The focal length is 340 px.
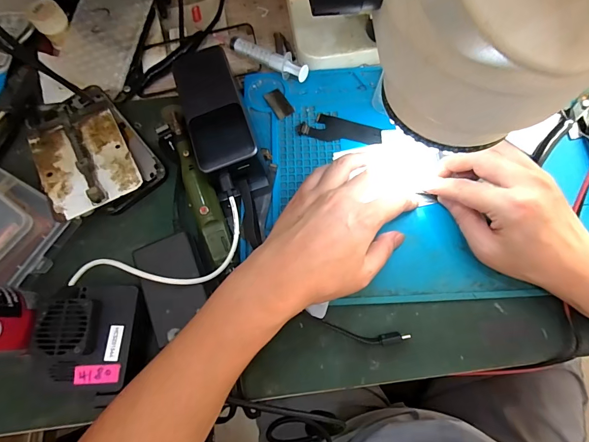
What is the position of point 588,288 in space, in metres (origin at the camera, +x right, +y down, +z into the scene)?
(0.216, 0.049, 0.247)

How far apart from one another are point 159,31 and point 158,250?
10.59 inches

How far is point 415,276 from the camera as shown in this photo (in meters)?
0.301

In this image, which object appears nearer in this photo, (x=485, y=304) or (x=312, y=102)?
(x=485, y=304)

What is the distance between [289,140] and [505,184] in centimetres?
19.8

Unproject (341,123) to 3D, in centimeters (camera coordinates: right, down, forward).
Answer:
(4.9, -10.2, 35.2)

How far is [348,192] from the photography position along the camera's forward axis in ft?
0.903

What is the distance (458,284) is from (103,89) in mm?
406

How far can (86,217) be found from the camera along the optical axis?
1.110ft

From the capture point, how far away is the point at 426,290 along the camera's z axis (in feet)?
0.974

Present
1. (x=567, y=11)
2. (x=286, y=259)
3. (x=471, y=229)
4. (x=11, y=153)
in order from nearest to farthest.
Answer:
(x=567, y=11), (x=286, y=259), (x=471, y=229), (x=11, y=153)

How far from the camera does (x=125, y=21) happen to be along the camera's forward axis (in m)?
0.366

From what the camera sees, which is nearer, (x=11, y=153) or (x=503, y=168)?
(x=503, y=168)

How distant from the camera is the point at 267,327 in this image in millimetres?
231

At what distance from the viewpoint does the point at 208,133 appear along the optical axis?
30.0cm

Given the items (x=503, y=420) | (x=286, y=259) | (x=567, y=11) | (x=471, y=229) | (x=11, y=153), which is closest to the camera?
(x=567, y=11)

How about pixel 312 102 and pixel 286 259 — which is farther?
pixel 312 102

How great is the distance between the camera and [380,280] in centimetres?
30.3

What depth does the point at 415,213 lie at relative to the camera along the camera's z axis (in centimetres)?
32.0

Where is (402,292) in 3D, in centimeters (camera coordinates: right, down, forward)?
(9.5, 6.2, 29.9)

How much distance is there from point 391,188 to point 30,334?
0.987ft

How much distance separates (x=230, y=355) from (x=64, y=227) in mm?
210

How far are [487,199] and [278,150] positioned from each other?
0.635ft
